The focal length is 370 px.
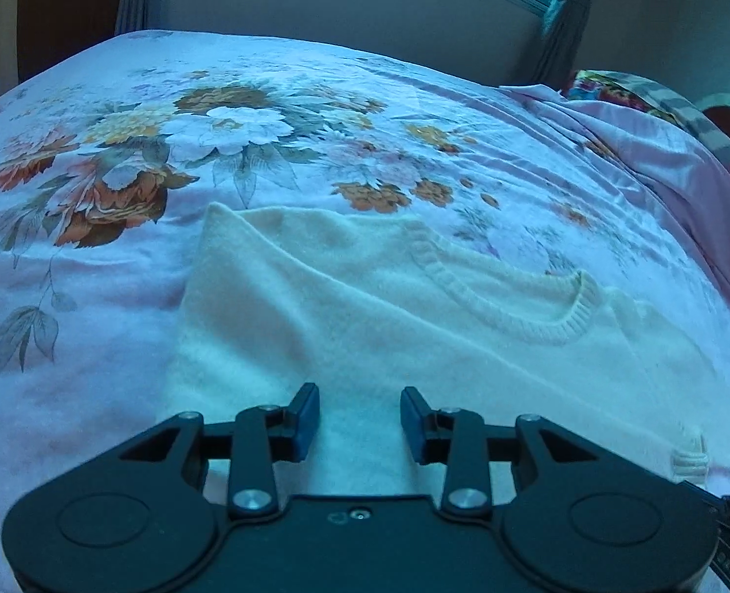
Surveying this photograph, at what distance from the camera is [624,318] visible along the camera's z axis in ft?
0.881

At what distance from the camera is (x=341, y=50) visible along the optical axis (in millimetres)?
768

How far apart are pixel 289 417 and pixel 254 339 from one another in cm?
7.0

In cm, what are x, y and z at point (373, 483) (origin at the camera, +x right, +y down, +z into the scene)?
(0.4, 7.8, 13.9)

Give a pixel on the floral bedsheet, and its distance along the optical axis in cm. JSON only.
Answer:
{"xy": [125, 137], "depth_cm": 27.7}

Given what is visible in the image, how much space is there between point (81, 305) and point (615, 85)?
1149mm

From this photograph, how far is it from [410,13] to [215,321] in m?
1.667

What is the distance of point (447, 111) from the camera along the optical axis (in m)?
0.535

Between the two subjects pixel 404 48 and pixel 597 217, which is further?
pixel 404 48

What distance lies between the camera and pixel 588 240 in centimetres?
35.1

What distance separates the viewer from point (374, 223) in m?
0.249

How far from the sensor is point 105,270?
179mm

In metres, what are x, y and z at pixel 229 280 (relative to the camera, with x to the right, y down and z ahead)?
(-0.068, -0.008, 0.176)

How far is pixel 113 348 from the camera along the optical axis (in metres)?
0.150

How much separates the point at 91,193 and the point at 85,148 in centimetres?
9.6

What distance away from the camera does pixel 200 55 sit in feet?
1.813

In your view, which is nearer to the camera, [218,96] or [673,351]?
[673,351]

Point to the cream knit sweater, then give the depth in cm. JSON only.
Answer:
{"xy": [351, 309], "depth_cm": 19.4}

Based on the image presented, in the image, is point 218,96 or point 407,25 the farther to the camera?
point 407,25
